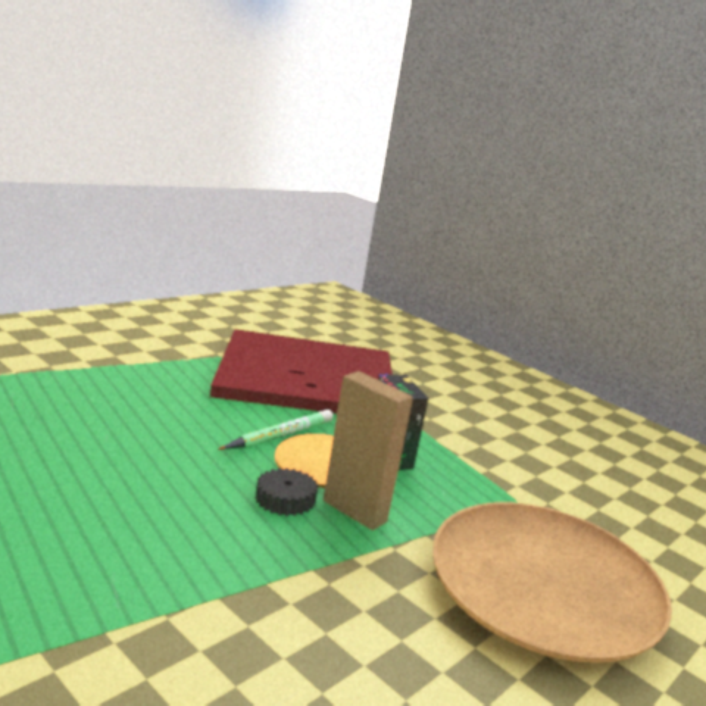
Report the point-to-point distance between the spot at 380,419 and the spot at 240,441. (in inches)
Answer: Roughly 6.5 inches.
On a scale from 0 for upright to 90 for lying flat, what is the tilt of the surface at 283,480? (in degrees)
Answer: Roughly 88°.
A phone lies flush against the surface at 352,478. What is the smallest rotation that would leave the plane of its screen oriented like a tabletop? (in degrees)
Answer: Roughly 90°.
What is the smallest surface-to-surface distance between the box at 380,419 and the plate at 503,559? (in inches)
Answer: Roughly 1.8 inches.
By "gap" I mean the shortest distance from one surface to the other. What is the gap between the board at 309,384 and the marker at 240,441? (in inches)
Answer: Roughly 0.6 inches.
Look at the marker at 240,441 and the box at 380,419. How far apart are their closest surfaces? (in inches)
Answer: Roughly 3.9 inches.
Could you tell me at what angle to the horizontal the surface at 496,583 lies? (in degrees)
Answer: Roughly 0°.
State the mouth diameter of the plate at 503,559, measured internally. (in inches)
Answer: Roughly 6.8 inches.
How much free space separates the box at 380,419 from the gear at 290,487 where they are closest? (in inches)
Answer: Roughly 0.2 inches.
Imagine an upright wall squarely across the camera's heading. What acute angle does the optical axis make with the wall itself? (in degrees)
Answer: Roughly 69°.
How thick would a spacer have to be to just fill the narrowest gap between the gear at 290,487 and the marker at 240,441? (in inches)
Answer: Roughly 2.3 inches.
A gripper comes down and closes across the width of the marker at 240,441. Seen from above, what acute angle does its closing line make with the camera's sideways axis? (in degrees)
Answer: Roughly 41°.
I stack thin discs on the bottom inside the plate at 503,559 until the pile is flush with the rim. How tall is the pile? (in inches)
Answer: Roughly 0.6 inches.
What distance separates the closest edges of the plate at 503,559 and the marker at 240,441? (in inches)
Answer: Roughly 7.6 inches.
